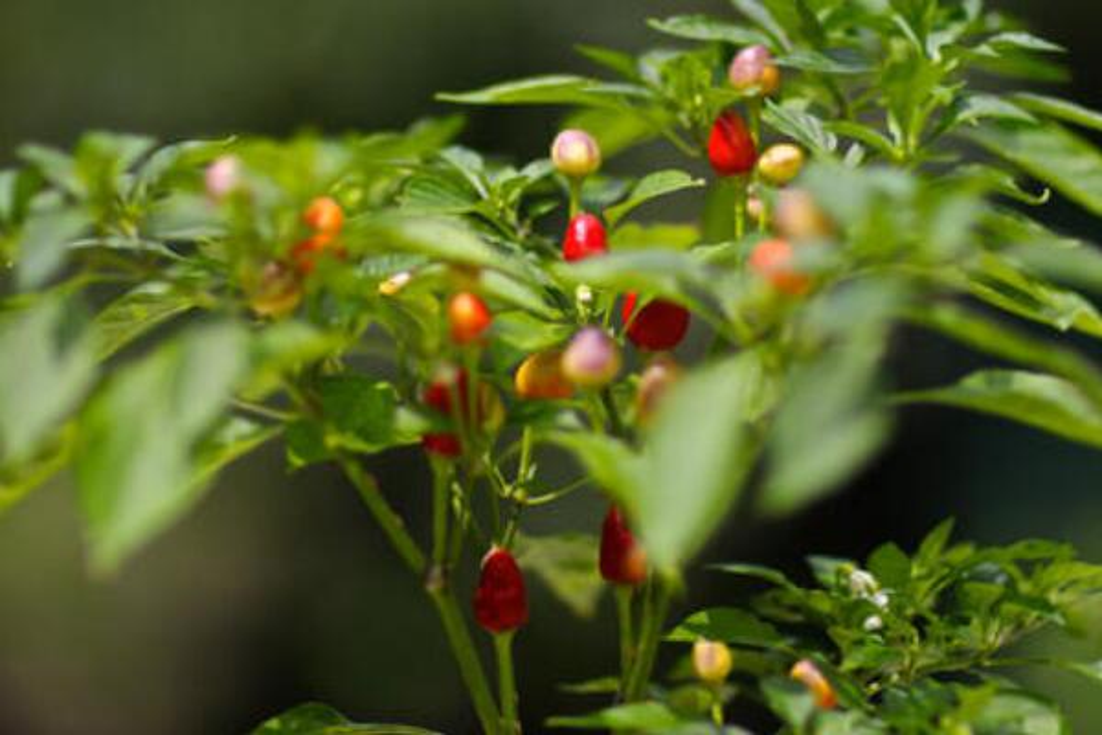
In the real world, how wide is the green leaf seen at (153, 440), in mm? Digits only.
25
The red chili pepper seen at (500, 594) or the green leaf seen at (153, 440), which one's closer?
green leaf
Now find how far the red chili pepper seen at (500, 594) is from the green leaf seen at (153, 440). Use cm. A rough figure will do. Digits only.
16
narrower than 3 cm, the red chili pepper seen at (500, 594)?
Yes.
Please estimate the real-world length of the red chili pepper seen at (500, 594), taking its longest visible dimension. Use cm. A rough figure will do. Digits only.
2
